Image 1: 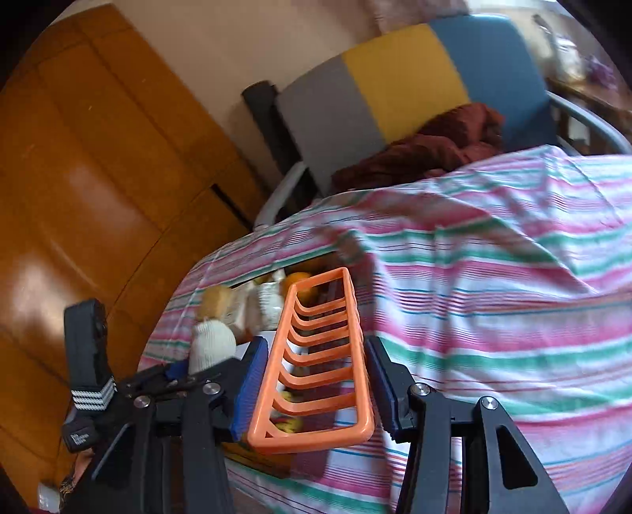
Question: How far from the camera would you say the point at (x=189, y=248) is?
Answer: about 101 cm

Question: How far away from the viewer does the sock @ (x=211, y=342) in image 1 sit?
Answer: about 21 cm

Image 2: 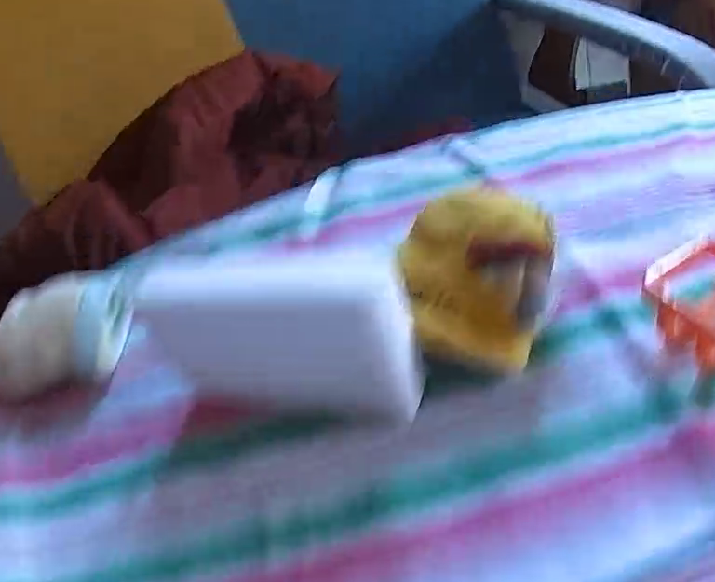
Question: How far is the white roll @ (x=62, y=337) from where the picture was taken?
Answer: about 25 cm

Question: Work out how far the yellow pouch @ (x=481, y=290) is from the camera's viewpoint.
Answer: about 18 cm

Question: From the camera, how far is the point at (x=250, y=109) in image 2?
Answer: about 63 cm

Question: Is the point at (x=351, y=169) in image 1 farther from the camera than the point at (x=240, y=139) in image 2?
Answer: yes

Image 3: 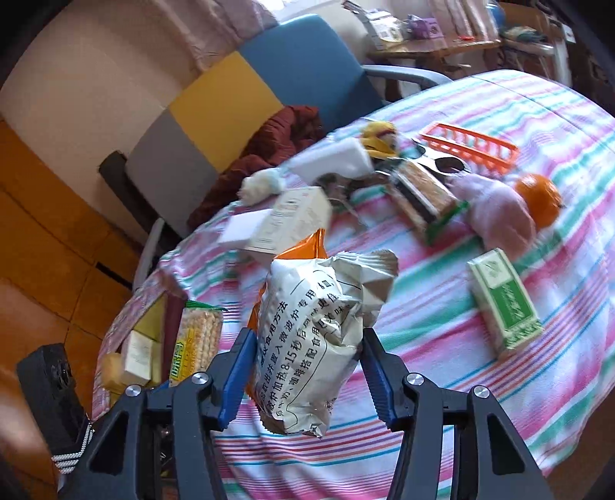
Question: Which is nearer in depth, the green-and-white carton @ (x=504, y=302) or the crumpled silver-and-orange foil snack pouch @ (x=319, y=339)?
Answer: the crumpled silver-and-orange foil snack pouch

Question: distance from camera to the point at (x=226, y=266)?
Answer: about 35 cm

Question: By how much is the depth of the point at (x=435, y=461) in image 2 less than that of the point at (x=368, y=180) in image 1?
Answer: 49 cm

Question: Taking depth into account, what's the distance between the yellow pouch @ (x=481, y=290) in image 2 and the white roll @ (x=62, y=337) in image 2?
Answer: about 19 cm

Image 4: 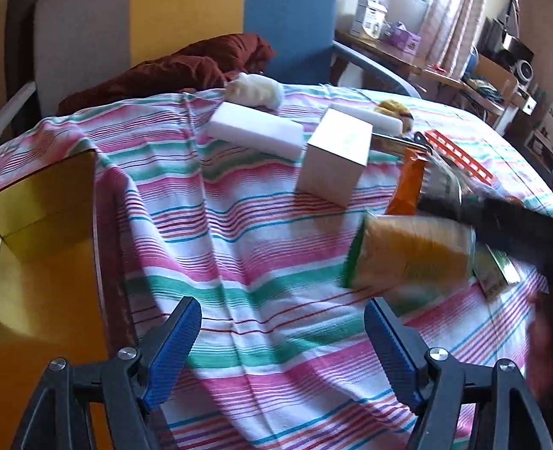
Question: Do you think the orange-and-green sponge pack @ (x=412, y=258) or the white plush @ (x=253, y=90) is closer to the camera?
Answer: the orange-and-green sponge pack

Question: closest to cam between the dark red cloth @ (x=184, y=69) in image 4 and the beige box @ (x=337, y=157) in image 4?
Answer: the beige box

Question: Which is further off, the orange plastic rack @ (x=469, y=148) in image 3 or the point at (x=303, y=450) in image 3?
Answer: the orange plastic rack @ (x=469, y=148) in image 3

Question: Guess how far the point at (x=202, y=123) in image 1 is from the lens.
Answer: about 109 cm

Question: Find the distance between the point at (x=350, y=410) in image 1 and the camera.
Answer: about 22 cm

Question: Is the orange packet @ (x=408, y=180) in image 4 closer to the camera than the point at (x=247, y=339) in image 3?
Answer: no

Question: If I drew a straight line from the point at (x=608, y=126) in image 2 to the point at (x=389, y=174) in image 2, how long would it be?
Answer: about 14 cm

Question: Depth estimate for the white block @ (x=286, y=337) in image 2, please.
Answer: about 18 cm

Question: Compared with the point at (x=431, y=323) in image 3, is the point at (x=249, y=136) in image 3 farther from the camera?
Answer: yes

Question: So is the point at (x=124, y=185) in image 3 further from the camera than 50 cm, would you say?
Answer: yes

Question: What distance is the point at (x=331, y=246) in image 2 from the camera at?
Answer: about 28 cm

